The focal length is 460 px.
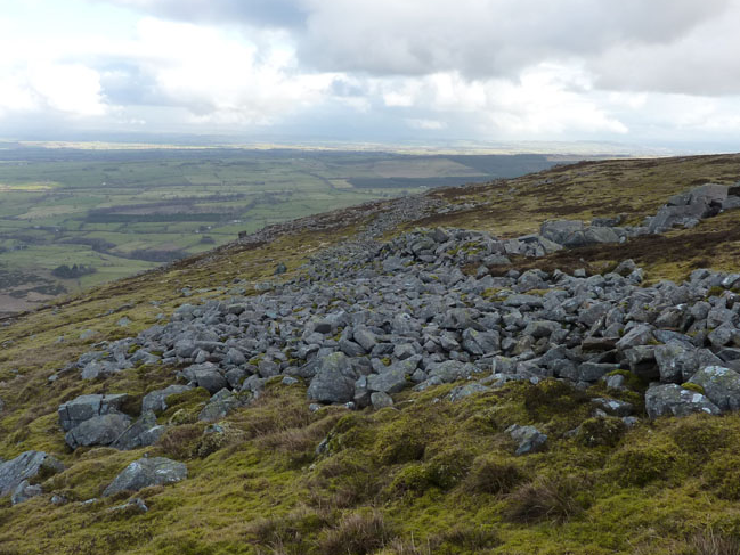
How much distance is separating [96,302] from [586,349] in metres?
57.2

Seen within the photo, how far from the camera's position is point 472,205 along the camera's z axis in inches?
2853

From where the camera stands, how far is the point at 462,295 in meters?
22.2

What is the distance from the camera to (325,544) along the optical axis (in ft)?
25.0

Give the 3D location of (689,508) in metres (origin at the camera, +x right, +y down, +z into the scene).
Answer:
(4.48, 3.24, 6.51)

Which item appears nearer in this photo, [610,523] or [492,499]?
[610,523]

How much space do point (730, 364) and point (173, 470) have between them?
13.3 meters

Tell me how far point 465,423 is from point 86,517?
340 inches

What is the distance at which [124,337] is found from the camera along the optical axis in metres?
30.0

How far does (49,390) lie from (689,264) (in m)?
30.3

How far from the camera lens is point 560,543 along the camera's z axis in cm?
668

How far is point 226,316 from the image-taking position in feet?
87.3

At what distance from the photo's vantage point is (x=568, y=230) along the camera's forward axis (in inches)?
1311

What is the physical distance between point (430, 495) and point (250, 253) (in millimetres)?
64467

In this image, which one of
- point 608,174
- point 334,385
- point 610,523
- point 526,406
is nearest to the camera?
point 610,523

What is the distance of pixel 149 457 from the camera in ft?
42.8

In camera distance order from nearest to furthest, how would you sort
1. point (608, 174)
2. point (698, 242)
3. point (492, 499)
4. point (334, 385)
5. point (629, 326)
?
1. point (492, 499)
2. point (629, 326)
3. point (334, 385)
4. point (698, 242)
5. point (608, 174)

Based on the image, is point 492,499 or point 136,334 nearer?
point 492,499

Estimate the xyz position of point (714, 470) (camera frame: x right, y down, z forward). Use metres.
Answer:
(5.28, 2.95, 7.08)

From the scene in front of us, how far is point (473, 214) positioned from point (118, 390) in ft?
171

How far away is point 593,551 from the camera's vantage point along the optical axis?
20.8ft

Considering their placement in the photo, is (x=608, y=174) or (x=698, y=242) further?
(x=608, y=174)

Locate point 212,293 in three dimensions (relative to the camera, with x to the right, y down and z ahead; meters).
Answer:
(-14.45, 1.45, 42.45)
